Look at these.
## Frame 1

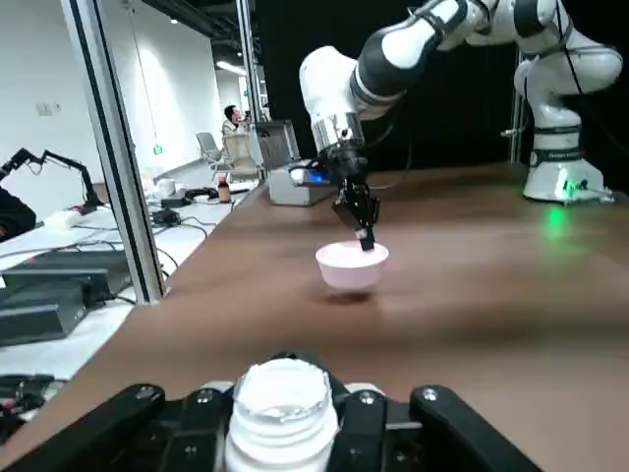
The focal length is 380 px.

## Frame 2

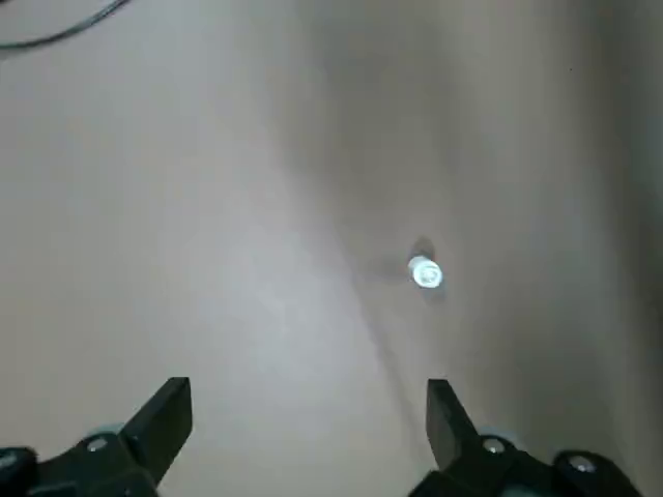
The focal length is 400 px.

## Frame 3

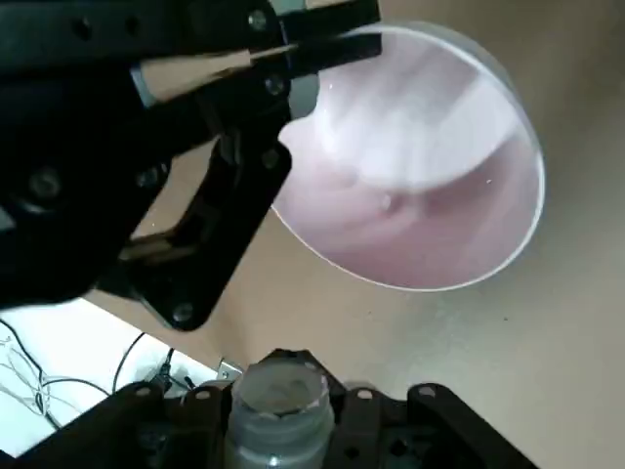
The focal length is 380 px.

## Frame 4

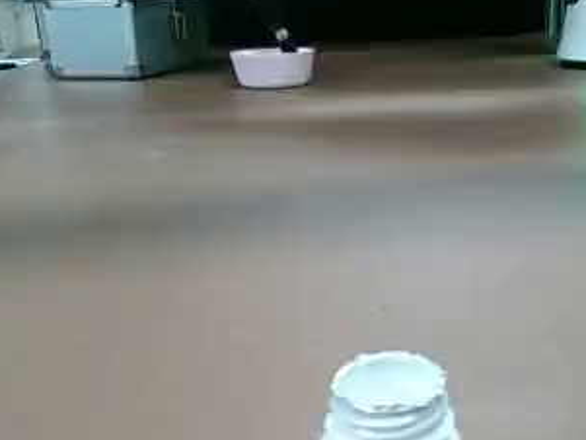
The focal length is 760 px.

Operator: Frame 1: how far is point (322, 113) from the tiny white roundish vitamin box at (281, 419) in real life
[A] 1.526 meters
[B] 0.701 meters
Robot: [B] 0.701 meters
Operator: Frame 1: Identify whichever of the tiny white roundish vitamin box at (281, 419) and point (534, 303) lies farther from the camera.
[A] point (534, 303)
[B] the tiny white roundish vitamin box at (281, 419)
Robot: [A] point (534, 303)
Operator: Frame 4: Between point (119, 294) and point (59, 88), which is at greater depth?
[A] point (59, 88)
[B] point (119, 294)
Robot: [A] point (59, 88)
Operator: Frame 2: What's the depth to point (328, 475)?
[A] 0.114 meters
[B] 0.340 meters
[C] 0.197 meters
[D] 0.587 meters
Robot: [D] 0.587 meters
